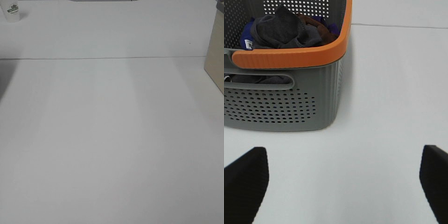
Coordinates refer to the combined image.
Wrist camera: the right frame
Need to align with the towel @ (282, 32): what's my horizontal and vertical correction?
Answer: It needs 11.9 cm left and 3.9 cm up.
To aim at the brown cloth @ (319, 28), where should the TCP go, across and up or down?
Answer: Approximately 4.9 cm left and 4.3 cm up.
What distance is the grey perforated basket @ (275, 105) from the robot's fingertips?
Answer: Around 26.8 cm to the grey perforated basket @ (275, 105).
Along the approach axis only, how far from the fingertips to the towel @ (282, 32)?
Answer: About 38.6 cm, forward only.
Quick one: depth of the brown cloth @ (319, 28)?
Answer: Close to 51.7 cm.
